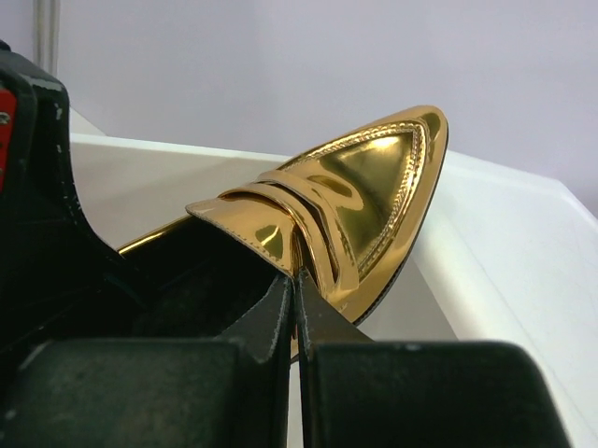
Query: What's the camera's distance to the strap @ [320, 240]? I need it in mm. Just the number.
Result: 143
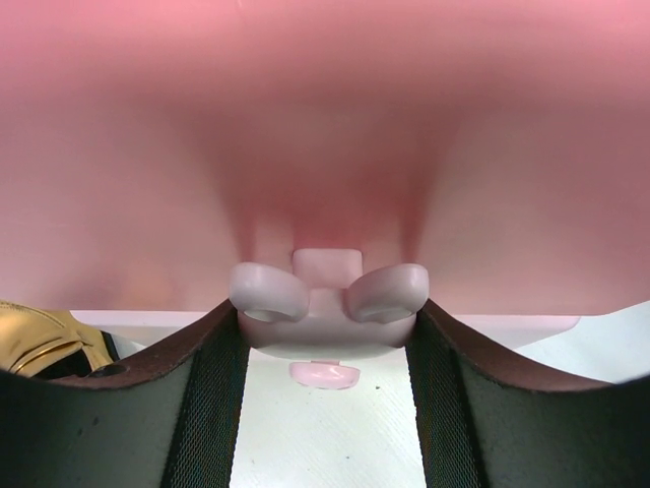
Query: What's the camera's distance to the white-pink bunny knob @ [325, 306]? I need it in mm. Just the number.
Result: 113
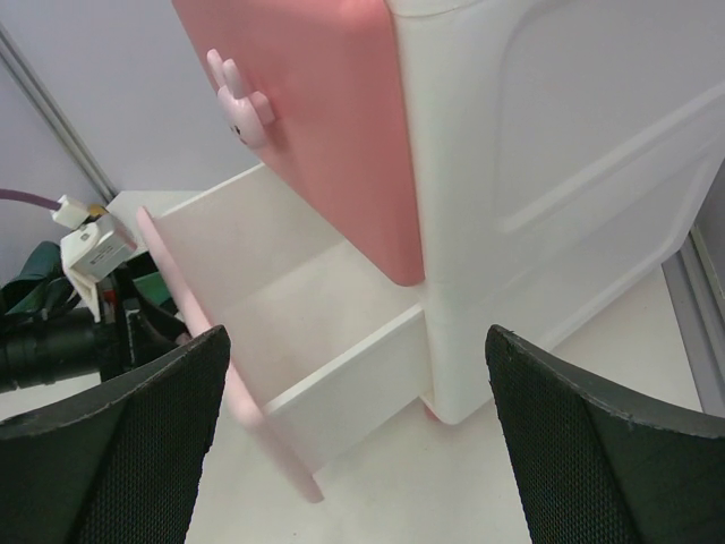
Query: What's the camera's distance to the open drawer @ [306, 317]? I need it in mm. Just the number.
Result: 565
